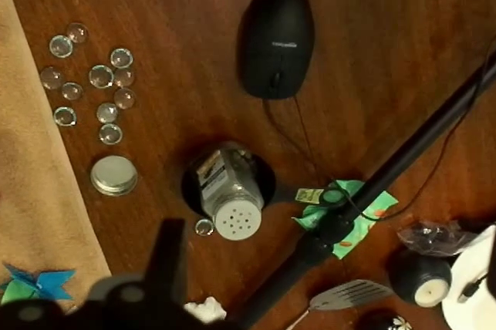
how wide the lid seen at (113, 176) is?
It measures about 4.6 cm.
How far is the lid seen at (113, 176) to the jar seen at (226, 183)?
It's about 12.6 cm.
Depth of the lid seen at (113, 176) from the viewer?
It's roughly 55.0 cm from the lens.
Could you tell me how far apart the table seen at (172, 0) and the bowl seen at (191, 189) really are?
About 17.3 cm apart.
